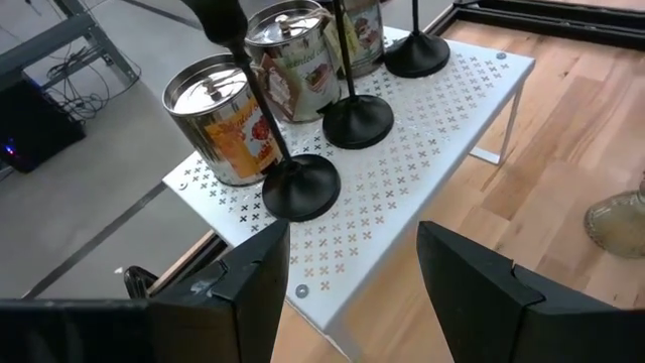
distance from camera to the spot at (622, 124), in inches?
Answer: ~16.9 in
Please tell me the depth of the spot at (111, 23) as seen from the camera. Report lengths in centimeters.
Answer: ~362.4 cm
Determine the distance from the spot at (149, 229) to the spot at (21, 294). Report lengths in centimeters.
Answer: ~69.6 cm
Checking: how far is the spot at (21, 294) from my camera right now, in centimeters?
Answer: ~163.2 cm
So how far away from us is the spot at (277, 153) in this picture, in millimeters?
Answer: ~299 mm
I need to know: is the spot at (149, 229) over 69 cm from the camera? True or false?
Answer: true
